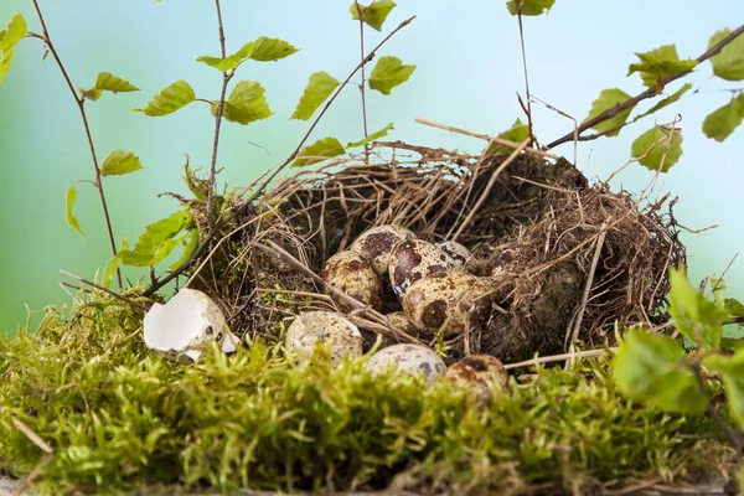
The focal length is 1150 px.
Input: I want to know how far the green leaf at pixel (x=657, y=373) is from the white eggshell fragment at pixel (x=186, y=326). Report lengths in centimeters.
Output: The distance is about 16.9 cm.
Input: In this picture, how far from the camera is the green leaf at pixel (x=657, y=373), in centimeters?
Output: I'd say 30.7 cm.
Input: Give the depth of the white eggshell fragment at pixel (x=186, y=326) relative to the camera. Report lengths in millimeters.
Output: Depth: 401 mm.
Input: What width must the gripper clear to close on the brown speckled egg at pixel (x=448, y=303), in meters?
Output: My estimate is 0.022 m.
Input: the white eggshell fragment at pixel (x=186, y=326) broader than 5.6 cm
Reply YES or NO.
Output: NO.
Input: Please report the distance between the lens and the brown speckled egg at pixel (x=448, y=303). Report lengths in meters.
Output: That's 0.401 m.
